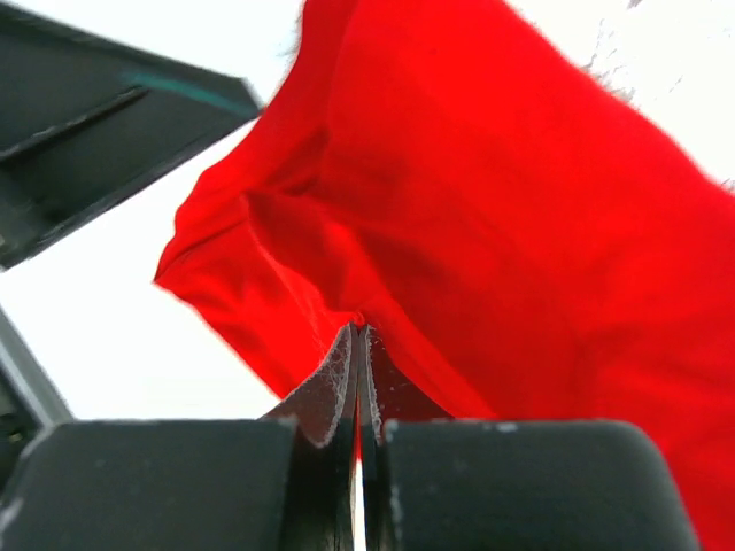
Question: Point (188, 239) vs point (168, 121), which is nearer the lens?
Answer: The nearer one is point (168, 121).

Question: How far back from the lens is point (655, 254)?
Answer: The depth is 185 mm.

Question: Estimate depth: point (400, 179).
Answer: I'd estimate 228 mm.

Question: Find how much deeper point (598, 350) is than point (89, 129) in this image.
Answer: 66 mm more distance.

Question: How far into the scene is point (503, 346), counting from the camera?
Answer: Somewhere near 213 mm.

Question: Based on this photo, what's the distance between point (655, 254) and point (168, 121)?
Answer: Straight line: 192 mm.

